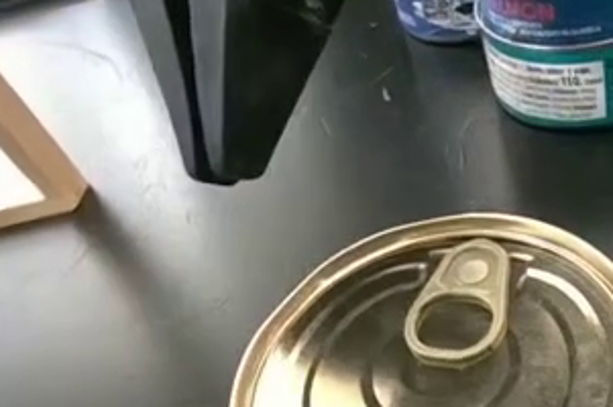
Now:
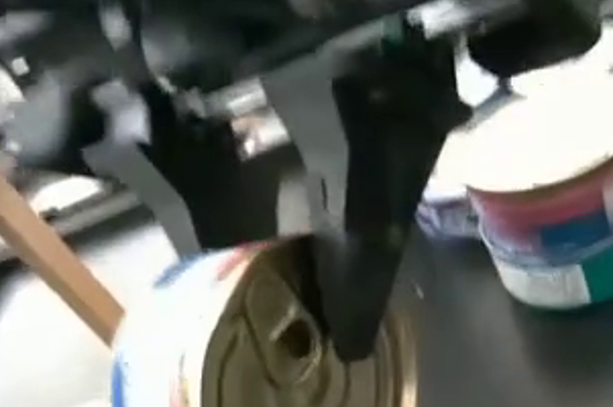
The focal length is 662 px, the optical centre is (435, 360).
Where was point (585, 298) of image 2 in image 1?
[600, 112]
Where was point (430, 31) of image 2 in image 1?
out of view
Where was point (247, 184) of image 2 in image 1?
out of view
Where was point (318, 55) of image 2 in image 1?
out of view
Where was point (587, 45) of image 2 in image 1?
out of view
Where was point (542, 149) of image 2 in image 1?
out of view
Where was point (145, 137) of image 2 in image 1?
out of view
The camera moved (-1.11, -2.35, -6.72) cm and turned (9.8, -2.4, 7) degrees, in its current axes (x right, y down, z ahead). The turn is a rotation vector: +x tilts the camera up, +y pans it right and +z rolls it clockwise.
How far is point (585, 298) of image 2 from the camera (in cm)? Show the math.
Same point in image 1: (600, 112)
Lens distortion: small
Without the rotation = (600, 112) rotated by (-9.8, 2.4, -7) degrees = (597, 214)
Parallax in y = 214 - 298 = -84 px
Pixels from centre = 214 - 360 = -146 px
Depth = (focal length * move down - pixels from centre * move ahead) / parallax = (662 * (-2.35) - (-146) * (-6.72)) / (-84) = (-1555.7 - 981.12) / (-84) = -2536.82 / (-84) = 30.2 cm
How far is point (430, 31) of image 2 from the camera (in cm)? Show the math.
Same point in image 1: out of view, so can't triangulate
Depth ≈ 16.2 cm
